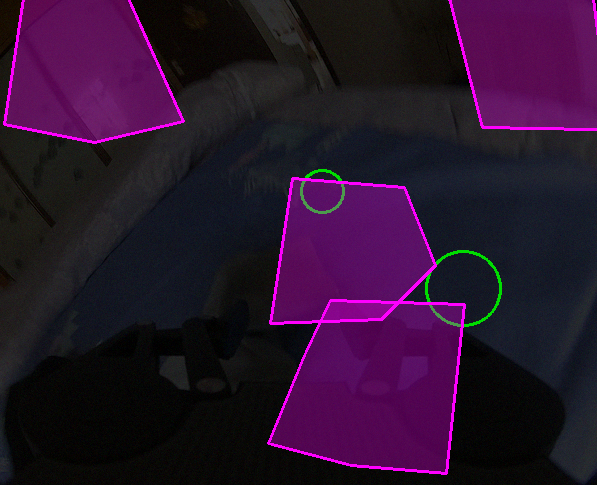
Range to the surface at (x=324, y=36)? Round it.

~142 centimetres

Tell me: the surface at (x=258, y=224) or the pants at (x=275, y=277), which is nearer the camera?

The pants at (x=275, y=277)

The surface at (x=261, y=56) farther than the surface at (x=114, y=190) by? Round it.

~150 centimetres

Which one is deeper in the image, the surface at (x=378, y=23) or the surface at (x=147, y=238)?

The surface at (x=378, y=23)

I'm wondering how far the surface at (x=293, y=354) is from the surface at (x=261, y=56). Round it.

~252 centimetres

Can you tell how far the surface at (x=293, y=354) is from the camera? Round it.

~17 centimetres

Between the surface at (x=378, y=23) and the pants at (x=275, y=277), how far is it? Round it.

~149 centimetres

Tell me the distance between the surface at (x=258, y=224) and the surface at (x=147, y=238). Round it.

~28 centimetres

